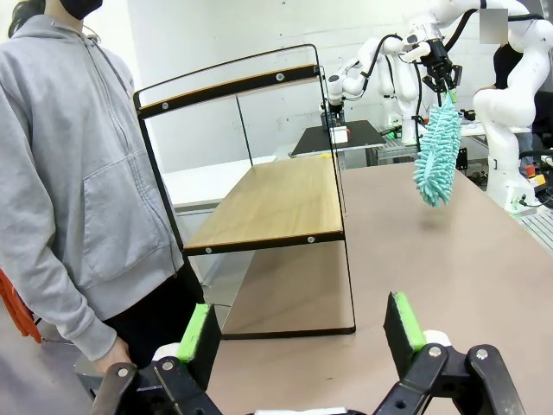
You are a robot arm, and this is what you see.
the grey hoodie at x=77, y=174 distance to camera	46.2 cm
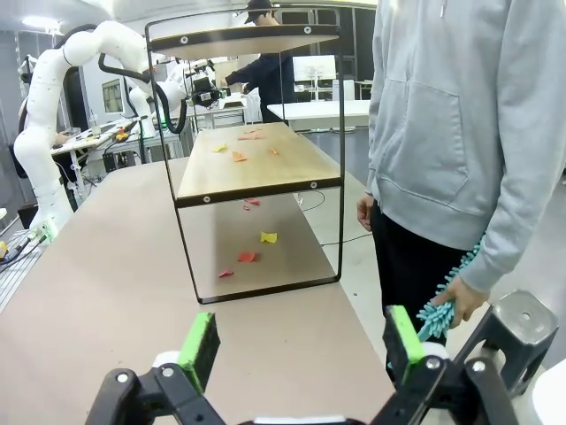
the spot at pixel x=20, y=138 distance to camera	69.0 cm
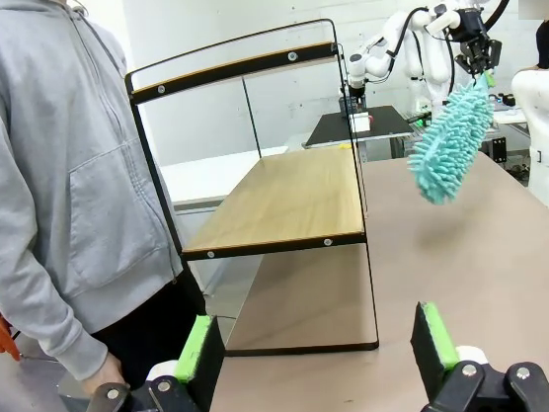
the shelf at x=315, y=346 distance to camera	41.4 cm
